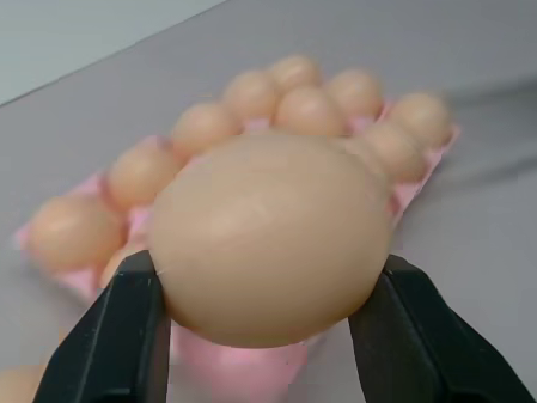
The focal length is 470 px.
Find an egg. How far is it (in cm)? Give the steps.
Pixel: (272, 231)
Endpoints: (161, 274), (386, 202)
Size in the image = sqrt((386 - 161)^2 + (274 - 202)^2) = 236 px
True size: about 4.2 cm
Depth = focal length * true size / size in the image = 470 * 4.2 / 236 = 8.4 cm
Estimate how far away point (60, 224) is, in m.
0.192
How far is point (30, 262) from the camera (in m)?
0.233
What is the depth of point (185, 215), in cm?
8.2
